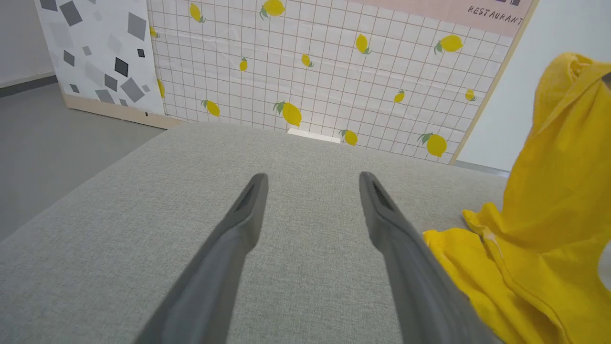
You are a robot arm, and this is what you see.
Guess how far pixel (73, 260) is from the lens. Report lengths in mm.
~194 mm
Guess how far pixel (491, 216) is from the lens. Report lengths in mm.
~254 mm
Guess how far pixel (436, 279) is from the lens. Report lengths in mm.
~58 mm
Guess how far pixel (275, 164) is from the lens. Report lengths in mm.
~342 mm
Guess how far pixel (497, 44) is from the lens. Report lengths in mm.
~707 mm
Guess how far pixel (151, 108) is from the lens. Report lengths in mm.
~1019 mm
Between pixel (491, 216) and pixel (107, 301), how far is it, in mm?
~373 mm
